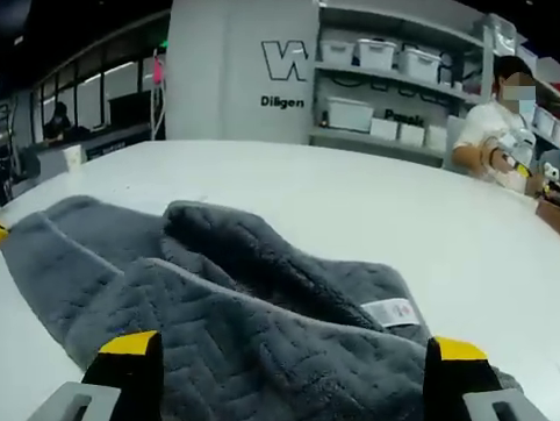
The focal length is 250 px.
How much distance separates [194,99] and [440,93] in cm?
262.2

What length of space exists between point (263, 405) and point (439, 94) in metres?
2.842

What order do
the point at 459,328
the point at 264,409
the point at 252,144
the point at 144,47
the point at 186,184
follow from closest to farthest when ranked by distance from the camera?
the point at 264,409
the point at 459,328
the point at 186,184
the point at 252,144
the point at 144,47

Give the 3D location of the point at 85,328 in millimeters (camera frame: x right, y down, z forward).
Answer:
(-161, 92, 137)

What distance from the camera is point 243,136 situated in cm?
264.4

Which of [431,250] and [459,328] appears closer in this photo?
[459,328]

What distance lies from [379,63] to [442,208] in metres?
1.645

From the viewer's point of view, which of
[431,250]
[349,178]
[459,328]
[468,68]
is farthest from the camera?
[468,68]

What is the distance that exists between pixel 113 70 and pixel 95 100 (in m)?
0.665

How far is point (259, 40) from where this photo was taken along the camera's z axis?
217.0 centimetres

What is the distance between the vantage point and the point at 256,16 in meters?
2.048

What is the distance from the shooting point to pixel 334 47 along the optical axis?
1.708 m

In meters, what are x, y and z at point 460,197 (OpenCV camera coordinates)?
(0.477, -0.044, 0.526)

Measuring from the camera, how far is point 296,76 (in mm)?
2288

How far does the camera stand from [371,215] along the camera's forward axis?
1.251 feet

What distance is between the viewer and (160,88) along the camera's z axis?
2.245m

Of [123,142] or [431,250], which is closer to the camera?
[431,250]

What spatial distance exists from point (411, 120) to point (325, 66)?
3.767ft

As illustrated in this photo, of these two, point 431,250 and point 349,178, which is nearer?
point 431,250

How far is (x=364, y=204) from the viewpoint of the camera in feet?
1.401

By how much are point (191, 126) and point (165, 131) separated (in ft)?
1.151

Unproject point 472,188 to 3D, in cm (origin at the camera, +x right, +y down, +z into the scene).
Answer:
(63.2, -8.4, 63.0)

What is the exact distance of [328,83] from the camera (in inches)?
88.23
